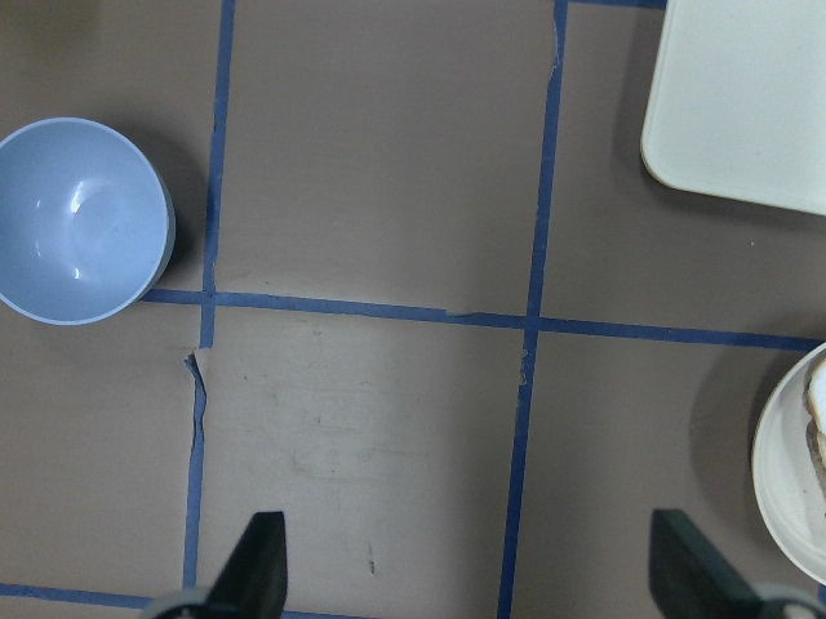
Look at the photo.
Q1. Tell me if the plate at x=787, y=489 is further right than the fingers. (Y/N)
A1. Y

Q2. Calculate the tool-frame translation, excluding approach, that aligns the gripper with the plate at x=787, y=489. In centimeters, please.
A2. 26 cm right; 10 cm down

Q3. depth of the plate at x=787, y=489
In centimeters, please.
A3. 44 cm

